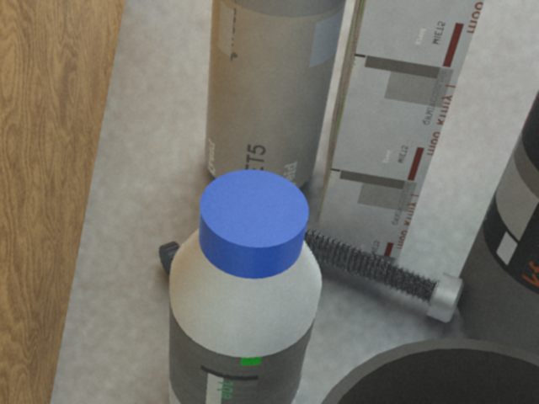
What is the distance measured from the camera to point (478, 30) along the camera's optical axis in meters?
0.473

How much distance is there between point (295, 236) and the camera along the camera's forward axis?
7.95 inches

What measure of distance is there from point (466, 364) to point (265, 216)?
6.5 cm

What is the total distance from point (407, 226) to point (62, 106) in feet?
0.479

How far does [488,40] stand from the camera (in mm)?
466

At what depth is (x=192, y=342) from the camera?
8.79 inches

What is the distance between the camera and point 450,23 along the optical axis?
248 millimetres

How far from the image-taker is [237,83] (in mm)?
304

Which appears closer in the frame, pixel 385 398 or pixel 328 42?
pixel 385 398

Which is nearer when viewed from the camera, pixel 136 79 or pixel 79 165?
pixel 79 165

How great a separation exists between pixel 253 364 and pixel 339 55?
0.257 meters

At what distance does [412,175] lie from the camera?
0.296m

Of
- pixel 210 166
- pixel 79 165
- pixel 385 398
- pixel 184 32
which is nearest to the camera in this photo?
pixel 385 398

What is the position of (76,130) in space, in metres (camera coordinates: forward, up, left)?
(0.297, 0.028, 0.076)

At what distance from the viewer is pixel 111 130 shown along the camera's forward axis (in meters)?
0.372

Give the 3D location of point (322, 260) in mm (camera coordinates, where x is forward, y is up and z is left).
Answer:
(316, -24, -22)

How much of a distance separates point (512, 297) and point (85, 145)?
0.602 ft
